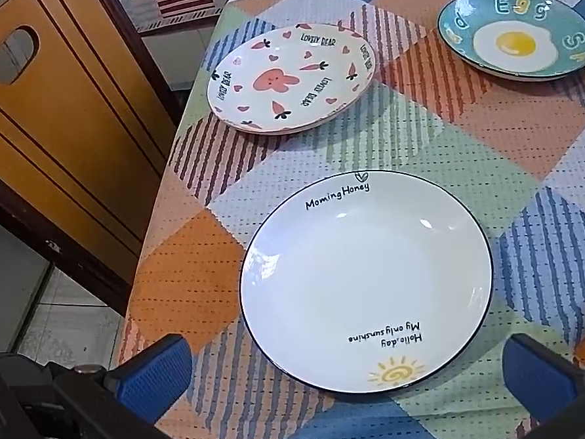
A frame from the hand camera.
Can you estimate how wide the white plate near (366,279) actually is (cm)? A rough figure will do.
20 centimetres

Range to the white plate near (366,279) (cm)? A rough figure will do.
40 centimetres

